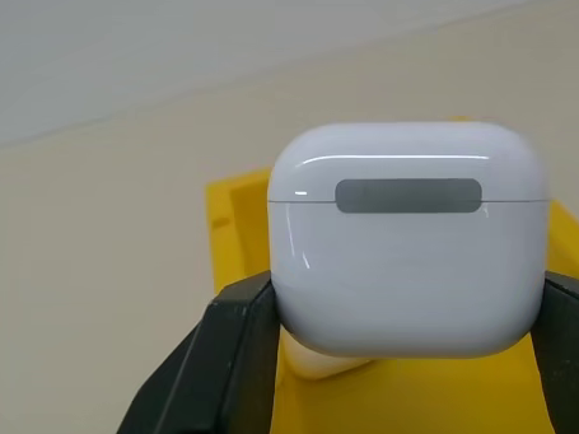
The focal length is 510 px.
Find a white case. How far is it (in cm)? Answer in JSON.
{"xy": [409, 227], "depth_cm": 8.6}
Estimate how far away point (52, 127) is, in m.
0.470
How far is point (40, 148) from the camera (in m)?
0.466
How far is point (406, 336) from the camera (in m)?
0.089
